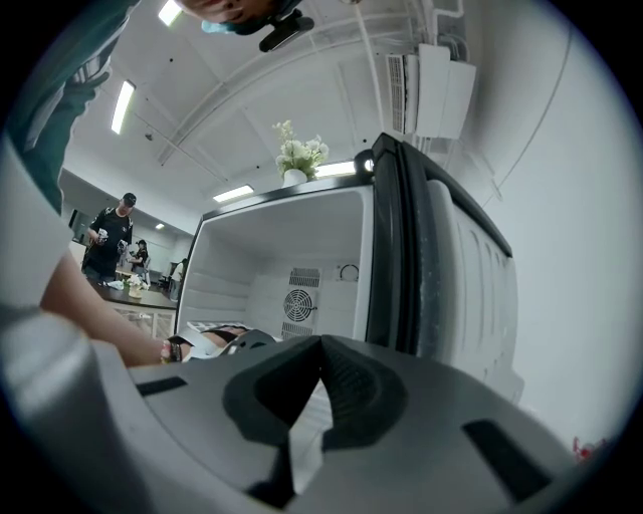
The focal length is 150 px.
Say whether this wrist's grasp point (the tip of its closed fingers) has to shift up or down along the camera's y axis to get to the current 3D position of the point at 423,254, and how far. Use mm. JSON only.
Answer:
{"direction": "up", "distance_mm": 55}

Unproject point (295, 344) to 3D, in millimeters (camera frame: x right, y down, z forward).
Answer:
(-17, 55, 87)

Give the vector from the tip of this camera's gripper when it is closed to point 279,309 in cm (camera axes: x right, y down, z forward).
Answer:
(-10.8, 8.7, 27.8)

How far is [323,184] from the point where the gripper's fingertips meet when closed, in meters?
0.166

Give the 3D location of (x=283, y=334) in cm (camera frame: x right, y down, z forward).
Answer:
(-10.1, 20.0, 36.0)

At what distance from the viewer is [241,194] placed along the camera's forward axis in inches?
107.16

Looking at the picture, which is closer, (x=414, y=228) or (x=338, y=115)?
(x=414, y=228)

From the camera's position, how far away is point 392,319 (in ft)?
0.252

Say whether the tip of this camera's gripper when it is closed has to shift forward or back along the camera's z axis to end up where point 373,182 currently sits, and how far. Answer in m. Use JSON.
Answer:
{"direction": "forward", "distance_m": 0.048}

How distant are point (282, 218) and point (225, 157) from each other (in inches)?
139.20

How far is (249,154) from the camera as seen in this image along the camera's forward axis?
2415 mm

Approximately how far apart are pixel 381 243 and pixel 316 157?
479mm

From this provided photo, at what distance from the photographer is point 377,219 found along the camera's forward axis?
4.32 inches

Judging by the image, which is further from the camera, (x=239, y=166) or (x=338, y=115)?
(x=239, y=166)

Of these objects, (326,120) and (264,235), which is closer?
(264,235)

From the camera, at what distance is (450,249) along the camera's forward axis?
3.26 inches

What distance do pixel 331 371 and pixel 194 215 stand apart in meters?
5.019

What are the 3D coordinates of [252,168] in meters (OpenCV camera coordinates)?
(-1.482, -1.876, 2.757)

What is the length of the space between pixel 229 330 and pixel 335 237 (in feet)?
0.765

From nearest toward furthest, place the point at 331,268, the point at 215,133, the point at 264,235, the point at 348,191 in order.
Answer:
the point at 348,191 → the point at 264,235 → the point at 331,268 → the point at 215,133

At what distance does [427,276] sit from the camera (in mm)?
76

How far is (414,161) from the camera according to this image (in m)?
0.100

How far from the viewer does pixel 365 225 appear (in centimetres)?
14.5

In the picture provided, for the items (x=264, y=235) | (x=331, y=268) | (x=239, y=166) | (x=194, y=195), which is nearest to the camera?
(x=264, y=235)

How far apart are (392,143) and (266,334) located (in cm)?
30.8

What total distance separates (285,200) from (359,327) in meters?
0.181

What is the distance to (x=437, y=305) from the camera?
0.240ft
